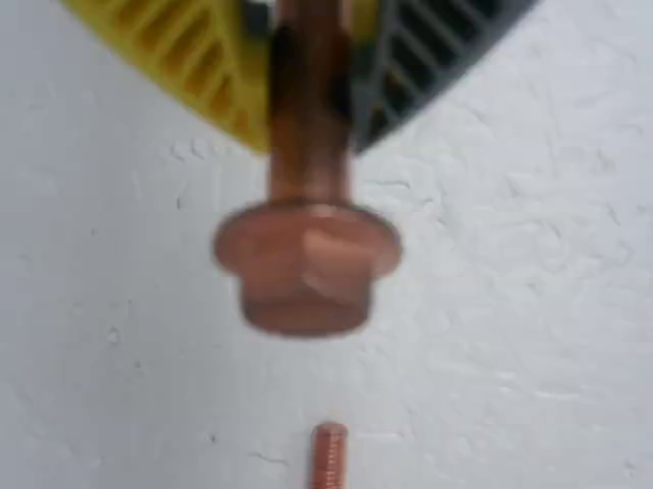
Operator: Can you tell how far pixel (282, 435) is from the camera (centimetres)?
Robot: 24.2 cm.
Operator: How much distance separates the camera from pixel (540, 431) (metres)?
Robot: 0.235 m.
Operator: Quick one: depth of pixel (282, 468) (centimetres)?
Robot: 23.8 cm.
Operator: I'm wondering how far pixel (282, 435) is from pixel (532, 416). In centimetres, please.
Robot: 12.8 cm.
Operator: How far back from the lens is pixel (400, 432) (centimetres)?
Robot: 23.9 cm.
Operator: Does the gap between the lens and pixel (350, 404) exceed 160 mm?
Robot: Yes.
